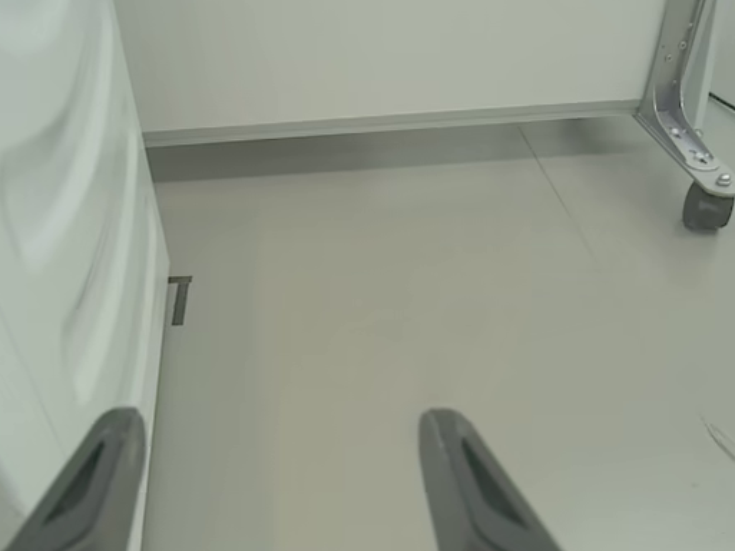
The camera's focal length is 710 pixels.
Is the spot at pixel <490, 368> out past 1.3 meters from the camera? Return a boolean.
False
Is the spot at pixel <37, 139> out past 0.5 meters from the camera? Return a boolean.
False
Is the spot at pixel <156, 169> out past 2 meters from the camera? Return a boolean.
False
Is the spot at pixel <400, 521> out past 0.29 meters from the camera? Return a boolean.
True
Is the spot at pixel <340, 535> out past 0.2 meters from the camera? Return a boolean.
True
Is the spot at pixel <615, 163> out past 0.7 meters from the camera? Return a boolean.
True
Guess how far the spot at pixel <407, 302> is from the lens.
Its depth is about 0.704 meters.
